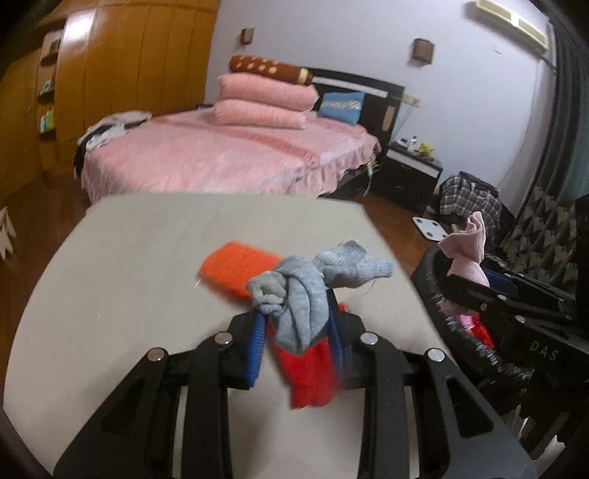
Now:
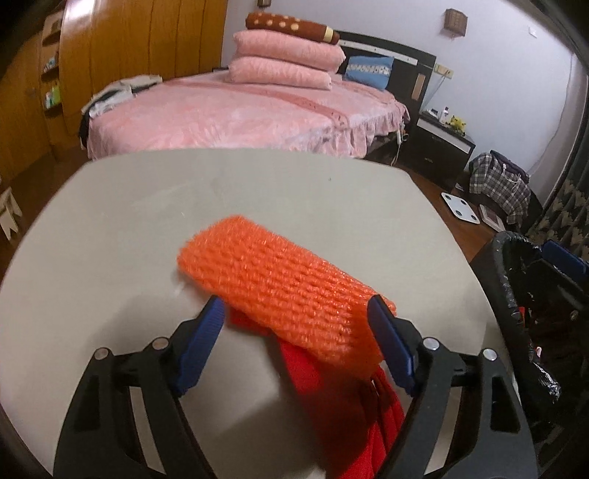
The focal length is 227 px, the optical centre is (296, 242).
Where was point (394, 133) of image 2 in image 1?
[365, 166]
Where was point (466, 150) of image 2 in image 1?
[434, 175]
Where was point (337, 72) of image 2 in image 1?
[312, 109]
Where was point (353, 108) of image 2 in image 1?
[324, 146]
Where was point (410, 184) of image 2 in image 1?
[357, 214]
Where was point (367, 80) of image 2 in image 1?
[339, 116]
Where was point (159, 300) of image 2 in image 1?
[184, 289]
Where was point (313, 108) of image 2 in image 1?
[287, 150]
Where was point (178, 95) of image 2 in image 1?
[168, 136]
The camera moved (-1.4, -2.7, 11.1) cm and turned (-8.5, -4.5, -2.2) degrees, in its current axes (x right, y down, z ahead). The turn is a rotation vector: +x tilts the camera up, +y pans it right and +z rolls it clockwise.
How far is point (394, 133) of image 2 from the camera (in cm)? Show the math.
Match in image 1: (365, 166)
Lens distortion: too large to triangulate
Depth by eye ≈ 133.4 cm
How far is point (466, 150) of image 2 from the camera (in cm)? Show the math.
Match in image 1: (434, 175)
Lens distortion: too large to triangulate
Depth by eye ≈ 120.9 cm
